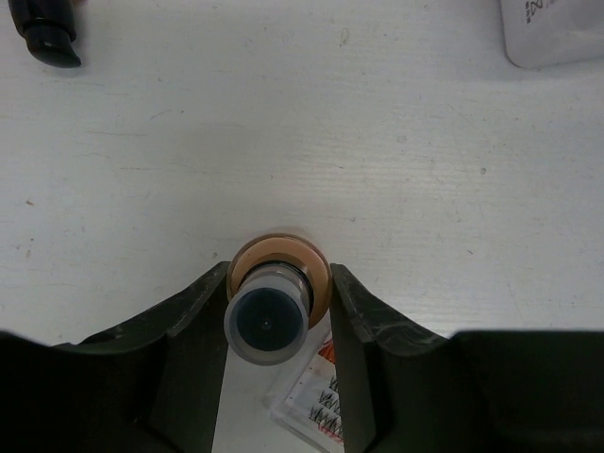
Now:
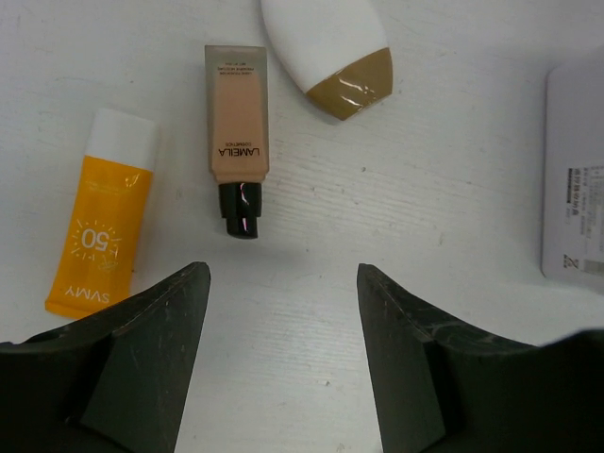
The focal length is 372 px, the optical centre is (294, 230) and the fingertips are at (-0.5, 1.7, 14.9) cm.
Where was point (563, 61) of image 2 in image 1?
out of view
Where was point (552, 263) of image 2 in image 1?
[515, 32]
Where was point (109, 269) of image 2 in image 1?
out of view
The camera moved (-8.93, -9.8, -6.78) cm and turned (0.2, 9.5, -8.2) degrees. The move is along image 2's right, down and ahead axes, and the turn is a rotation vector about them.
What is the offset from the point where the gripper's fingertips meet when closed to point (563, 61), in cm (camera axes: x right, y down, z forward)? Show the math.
In image 1: out of view, so can't triangulate
Depth ≈ 24.5 cm
Right of the camera ≈ 18.0 cm
Down from the camera ≈ -11.3 cm
Offset = (right, down, depth) - fingertips = (18.0, -11.3, 24.5) - (-0.5, 1.7, 14.9) = (18.5, -13.0, 9.6) cm
Would closing now pinch that exact spot? no
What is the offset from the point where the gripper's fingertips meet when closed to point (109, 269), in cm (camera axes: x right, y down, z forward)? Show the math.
In image 1: out of view, so can't triangulate
Depth ≈ 19.9 cm
Right of the camera = (x - centre x) × depth / focal length = (109 - 294) × 19.9 / 372 = -9.9 cm
Down from the camera = (y - centre y) × depth / focal length = (269 - 230) × 19.9 / 372 = 2.1 cm
Offset = (right, down, depth) - fingertips = (-9.9, 2.1, 19.9) - (-0.5, 1.7, 14.9) = (-9.4, 0.4, 5.0) cm
Would closing now pinch that exact spot? no
